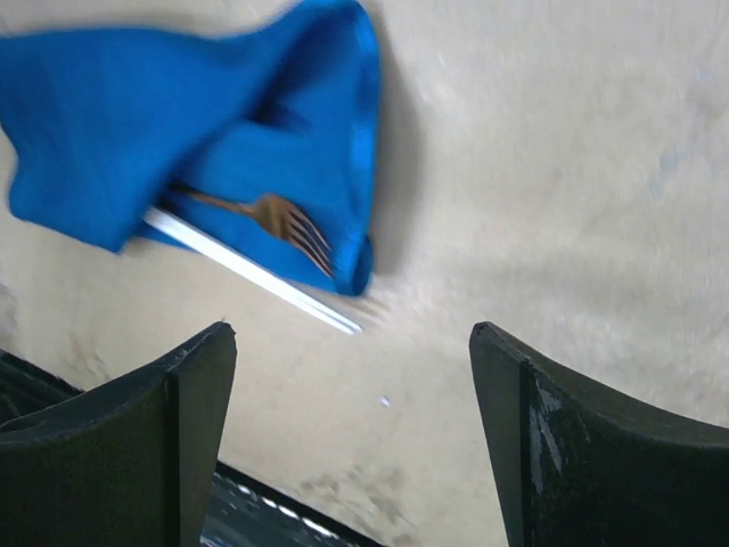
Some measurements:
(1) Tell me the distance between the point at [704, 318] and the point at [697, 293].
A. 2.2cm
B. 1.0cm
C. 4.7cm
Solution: B. 1.0cm
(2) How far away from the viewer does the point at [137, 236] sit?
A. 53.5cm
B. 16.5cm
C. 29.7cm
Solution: C. 29.7cm
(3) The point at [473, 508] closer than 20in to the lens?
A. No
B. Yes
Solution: B. Yes
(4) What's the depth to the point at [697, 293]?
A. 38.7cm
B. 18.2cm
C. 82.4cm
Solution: B. 18.2cm
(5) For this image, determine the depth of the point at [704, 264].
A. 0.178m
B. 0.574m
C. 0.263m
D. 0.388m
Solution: A. 0.178m
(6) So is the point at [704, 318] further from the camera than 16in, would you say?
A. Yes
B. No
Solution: B. No
